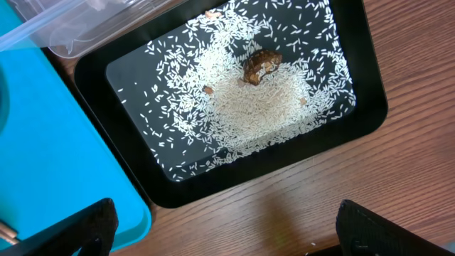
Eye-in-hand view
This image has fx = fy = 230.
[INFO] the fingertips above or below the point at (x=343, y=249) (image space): above
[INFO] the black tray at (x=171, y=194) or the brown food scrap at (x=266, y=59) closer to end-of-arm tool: the brown food scrap
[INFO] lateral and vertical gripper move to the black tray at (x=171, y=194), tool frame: left by 6.8 cm and down by 12.5 cm
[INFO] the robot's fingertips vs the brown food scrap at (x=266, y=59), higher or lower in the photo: lower
